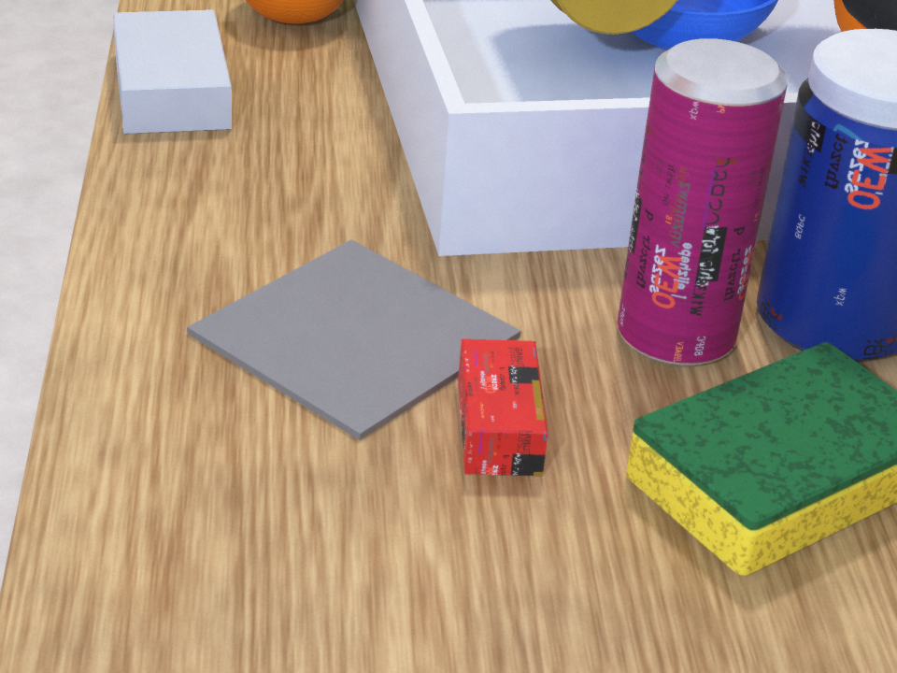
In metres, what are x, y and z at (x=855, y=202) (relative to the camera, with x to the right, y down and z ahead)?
(0.167, -0.055, 0.702)

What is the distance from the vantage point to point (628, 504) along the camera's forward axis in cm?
66.6

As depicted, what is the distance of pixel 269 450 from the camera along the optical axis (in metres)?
0.679

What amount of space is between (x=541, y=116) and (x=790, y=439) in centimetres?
19.9

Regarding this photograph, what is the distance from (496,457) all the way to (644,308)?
10.7 cm

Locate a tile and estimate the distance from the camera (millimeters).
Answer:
(350, 336), 738 millimeters

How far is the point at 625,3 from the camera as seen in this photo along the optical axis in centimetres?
90.3

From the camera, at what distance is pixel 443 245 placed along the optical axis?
799 millimetres

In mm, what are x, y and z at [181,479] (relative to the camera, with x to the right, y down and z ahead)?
(-103, 55, 661)

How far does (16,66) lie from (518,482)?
185.2 cm

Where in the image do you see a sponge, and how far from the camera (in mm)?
(772,456), 648 mm

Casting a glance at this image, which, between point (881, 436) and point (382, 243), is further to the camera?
point (382, 243)

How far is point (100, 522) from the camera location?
25.12 inches

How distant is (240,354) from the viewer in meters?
0.723

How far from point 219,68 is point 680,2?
0.303m

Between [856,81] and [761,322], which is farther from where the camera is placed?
[761,322]

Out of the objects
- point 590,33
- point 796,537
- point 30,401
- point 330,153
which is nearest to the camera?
point 796,537

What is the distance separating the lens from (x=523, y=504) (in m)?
0.662

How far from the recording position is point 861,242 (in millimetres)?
711
